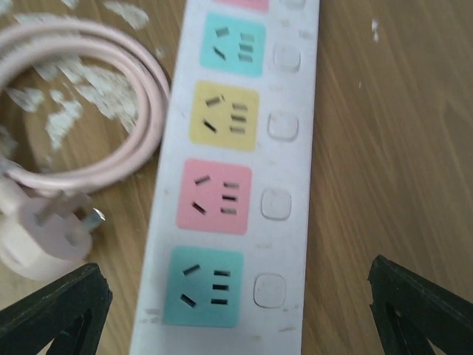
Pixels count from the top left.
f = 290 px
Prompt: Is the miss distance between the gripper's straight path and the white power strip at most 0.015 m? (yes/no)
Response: No

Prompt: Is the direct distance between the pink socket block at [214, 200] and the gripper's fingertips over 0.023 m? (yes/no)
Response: Yes

